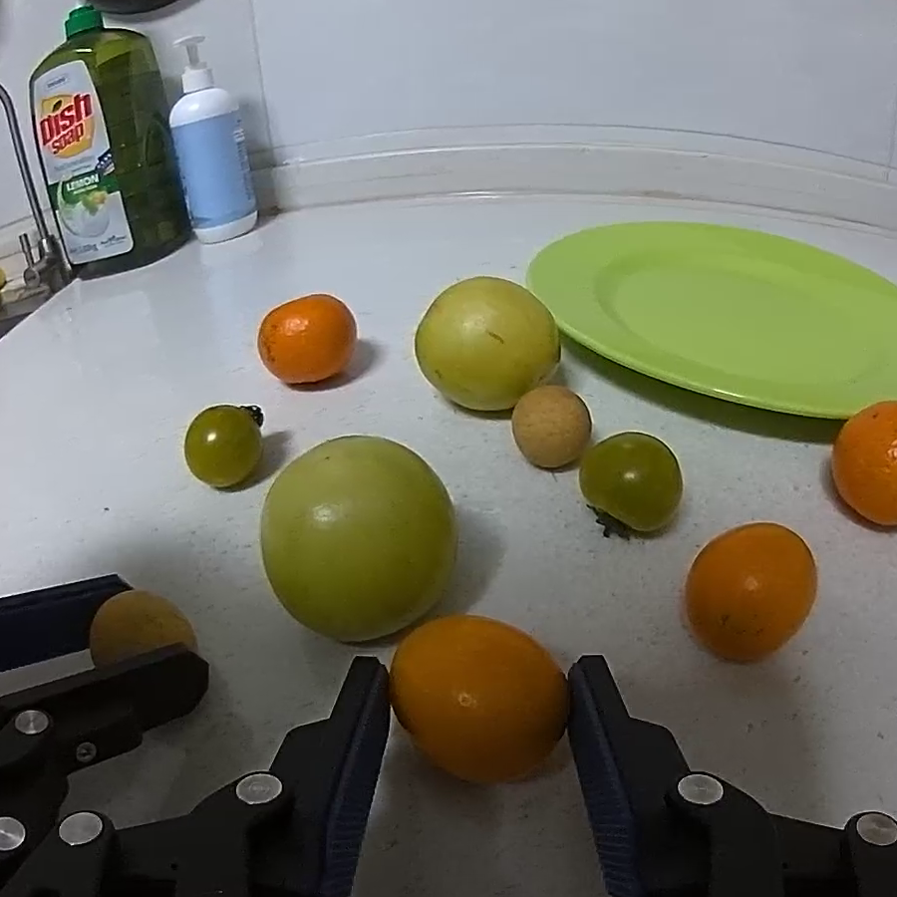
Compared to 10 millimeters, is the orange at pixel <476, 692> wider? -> yes
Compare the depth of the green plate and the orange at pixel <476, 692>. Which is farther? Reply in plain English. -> Looking at the green plate and the orange at pixel <476, 692>, the one further back is the green plate.
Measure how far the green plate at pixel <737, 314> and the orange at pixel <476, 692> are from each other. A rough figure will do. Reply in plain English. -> The Euclidean distance from the green plate at pixel <737, 314> to the orange at pixel <476, 692> measures 249 millimeters.
